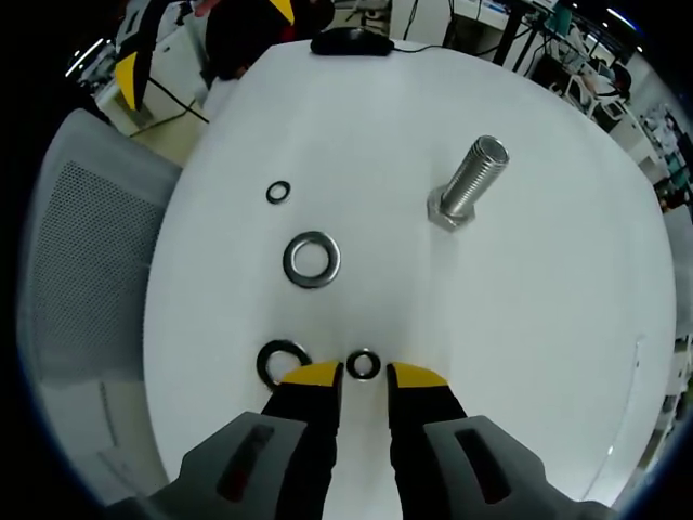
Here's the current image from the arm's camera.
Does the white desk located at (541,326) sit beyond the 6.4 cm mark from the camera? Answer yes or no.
yes
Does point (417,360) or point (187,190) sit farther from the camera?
point (187,190)
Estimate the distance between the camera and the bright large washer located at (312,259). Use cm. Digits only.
13.7
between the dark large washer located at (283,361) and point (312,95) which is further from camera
point (312,95)
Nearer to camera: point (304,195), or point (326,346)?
point (326,346)
